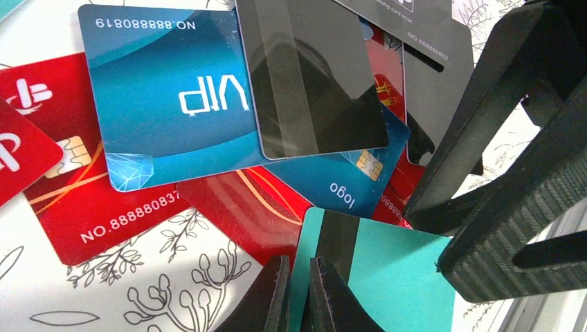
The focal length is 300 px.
Give the depth of point (181, 144) relative to the camera. Measure in millimetres. Answer in a sentence. The camera sees point (181, 144) at a depth of 88 millimetres.
What's the distance from my viewpoint to point (518, 182) in millimetres? Answer in a sentence. Point (518, 182) appears at a camera distance of 68 millimetres.
Which is closest to the camera between point (114, 279) and point (417, 84)? Answer in a sentence. Between point (114, 279) and point (417, 84), the one closer to the camera is point (114, 279).
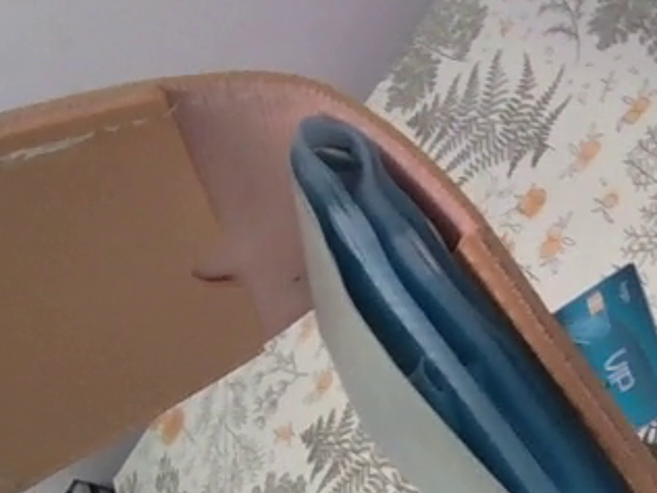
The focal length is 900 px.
Give the depth of point (221, 50) relative to the camera. Measure in millimetres. Answer in a sentence. The camera sees point (221, 50) at a depth of 703 millimetres.
What's the distance from my viewpoint to point (333, 271) in millimetres? Answer in a sentence. Point (333, 271) appears at a camera distance of 106 millimetres.
Which is closest to the camera between point (233, 209) and point (524, 369)? Answer in a sentence. Between point (233, 209) and point (524, 369), the one closer to the camera is point (524, 369).
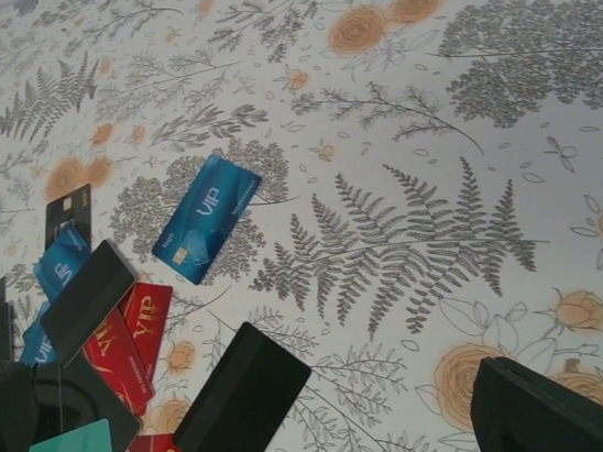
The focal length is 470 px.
Give the depth of point (452, 387) relative to the camera. Measure in millimetres. Answer in a sentence. The camera sees point (452, 387) at a depth of 237 millimetres.
What's the distance from my viewpoint to point (461, 351) in millimetres? Answer in a sentence. Point (461, 351) appears at a camera distance of 241 millimetres.
Which is closest to the camera between point (181, 14) and point (88, 441)? Answer in a sentence. Between point (181, 14) and point (88, 441), the one closer to the camera is point (88, 441).
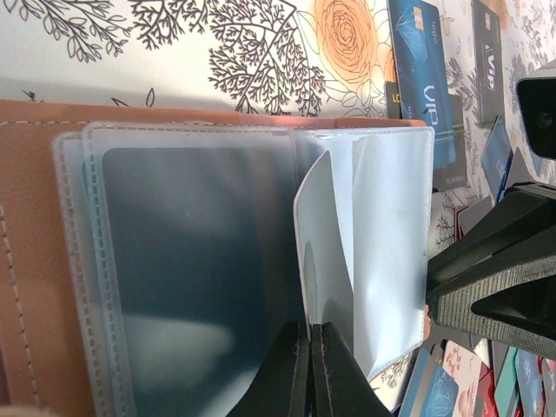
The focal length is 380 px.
Give the depth of point (468, 292) relative to the camera. Measure in millimetres. Answer in a sentence. The camera sees point (468, 292) at a depth of 143 millimetres.
What's the distance from my viewpoint to point (400, 281) in millimetres? Answer in a sentence. Point (400, 281) appears at a camera distance of 143 millimetres.
Which is closest to the camera between point (327, 264) and point (37, 240)? Answer in a sentence. Between point (327, 264) and point (37, 240), the one closer to the camera is point (37, 240).
